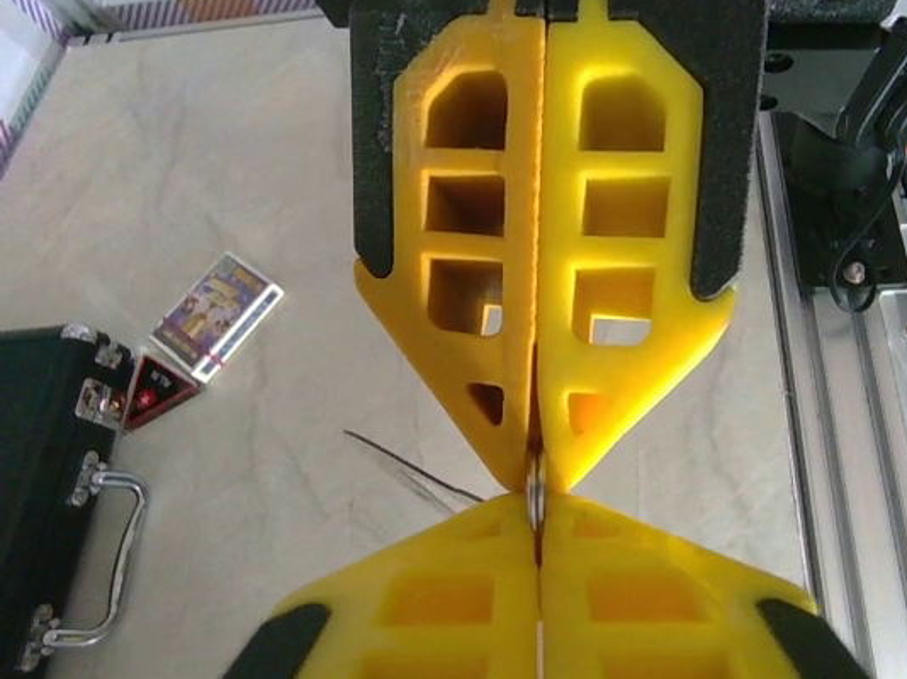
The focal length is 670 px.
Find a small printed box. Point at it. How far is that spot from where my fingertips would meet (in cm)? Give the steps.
Where the fingertips would meet: at (539, 532), depth ≈ 9.3 cm
Small printed box: at (231, 299), depth ≈ 51.0 cm
Ahead = object depth - fingertip depth = 51.0 - 9.3 = 41.7 cm
Right of the fingertips ≈ -23.2 cm
Down from the fingertips ≈ -2.1 cm
Distance = √(ahead² + right² + down²) = √(41.7² + (-23.2)² + (-2.1)²) = 47.8 cm
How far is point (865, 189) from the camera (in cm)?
44.6
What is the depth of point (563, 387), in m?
0.09
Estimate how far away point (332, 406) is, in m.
0.47
